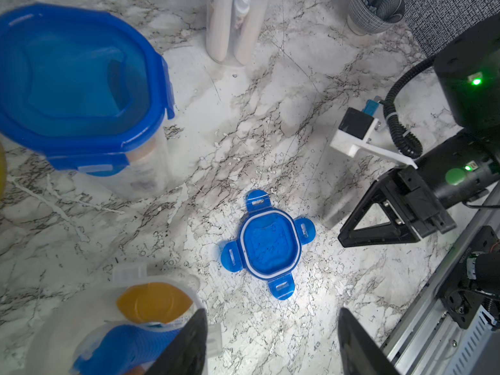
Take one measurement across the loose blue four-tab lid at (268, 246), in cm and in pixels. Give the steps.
True size: about 8.4 cm
Edge pixels: (252, 275), (287, 213)
Apparent size = sqrt((287 - 252)^2 + (275 - 213)^2) = 71 px
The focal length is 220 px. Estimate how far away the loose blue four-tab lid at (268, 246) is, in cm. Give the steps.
Depth = focal length * true size / apparent size = 220 * 8.4 / 71 = 26.0 cm
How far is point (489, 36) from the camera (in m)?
0.148
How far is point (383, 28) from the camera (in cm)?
37.3
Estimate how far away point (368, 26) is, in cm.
37.4
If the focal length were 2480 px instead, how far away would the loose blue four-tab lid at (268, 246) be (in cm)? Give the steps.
Depth = focal length * true size / apparent size = 2480 * 8.4 / 71 = 293.4 cm
